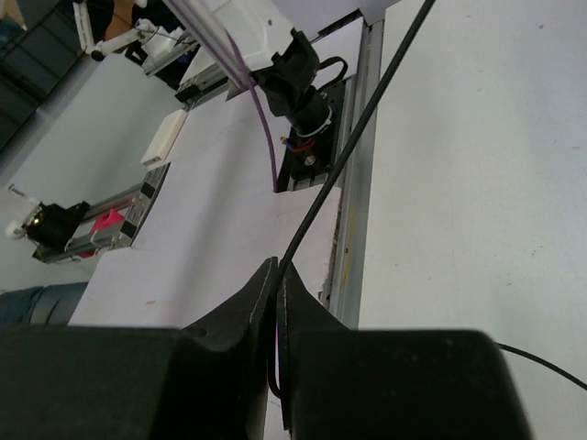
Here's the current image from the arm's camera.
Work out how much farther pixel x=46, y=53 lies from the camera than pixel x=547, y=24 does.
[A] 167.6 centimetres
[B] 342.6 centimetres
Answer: [A]
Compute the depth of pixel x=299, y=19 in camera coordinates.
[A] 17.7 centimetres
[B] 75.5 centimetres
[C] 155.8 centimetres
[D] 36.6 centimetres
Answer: [B]
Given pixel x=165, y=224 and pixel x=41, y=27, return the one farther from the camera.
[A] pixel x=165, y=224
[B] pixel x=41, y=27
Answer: [B]
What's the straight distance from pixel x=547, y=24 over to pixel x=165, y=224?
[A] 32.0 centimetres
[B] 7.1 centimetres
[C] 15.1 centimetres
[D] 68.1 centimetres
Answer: [D]
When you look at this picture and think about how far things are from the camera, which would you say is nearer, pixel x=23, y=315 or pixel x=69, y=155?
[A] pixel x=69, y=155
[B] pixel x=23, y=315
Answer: [B]
